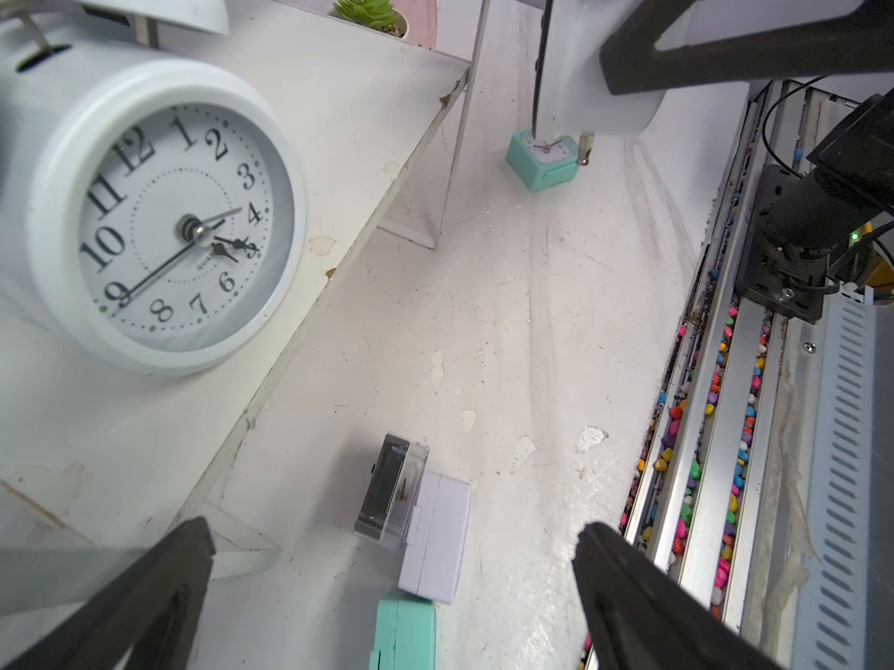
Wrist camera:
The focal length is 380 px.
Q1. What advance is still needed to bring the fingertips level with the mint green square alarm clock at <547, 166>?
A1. roughly 14.6 in

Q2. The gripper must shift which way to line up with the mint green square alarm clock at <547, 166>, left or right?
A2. right

